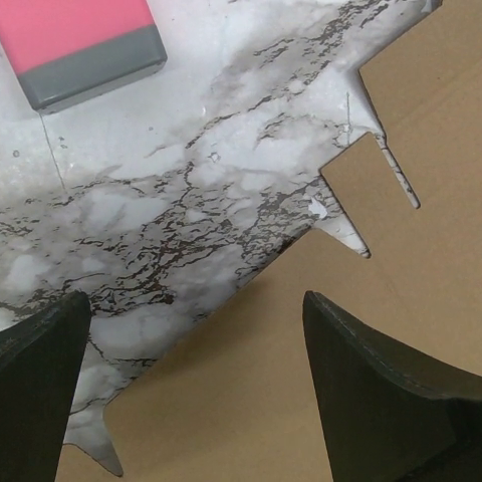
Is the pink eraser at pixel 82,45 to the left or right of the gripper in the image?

left

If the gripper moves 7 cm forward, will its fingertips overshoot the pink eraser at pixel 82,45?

yes

